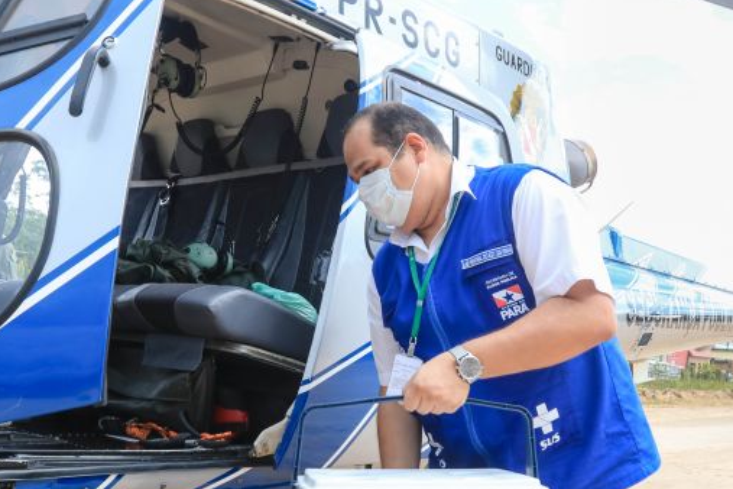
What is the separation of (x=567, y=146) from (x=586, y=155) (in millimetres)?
130

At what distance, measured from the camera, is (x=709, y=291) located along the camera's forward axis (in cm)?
731

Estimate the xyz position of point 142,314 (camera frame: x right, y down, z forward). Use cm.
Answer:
(-69, 22, 303)

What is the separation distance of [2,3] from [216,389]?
4.90 feet

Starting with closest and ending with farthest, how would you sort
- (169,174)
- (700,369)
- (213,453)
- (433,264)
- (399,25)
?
(433,264) → (213,453) → (399,25) → (169,174) → (700,369)

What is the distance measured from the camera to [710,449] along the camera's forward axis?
464 inches

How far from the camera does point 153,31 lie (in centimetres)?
237

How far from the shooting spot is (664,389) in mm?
22238

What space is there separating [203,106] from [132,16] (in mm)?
2411

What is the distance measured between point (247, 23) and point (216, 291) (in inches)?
61.9

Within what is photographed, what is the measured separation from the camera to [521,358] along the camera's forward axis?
5.92 feet

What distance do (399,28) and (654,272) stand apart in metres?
3.42

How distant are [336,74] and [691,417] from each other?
1513 centimetres

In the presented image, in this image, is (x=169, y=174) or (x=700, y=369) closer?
(x=169, y=174)

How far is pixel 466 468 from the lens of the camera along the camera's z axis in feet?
6.78

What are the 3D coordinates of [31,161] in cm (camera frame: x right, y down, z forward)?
(-72, -18, 214)

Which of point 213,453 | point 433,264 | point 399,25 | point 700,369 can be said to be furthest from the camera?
point 700,369

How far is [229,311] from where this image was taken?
2.88 metres

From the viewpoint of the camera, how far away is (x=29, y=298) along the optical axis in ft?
6.87

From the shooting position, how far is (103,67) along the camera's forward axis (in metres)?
2.27

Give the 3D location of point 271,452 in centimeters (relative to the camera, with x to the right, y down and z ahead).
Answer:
(-27, 58, 275)

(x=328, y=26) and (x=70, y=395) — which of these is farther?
(x=328, y=26)

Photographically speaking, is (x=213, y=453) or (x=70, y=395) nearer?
(x=70, y=395)
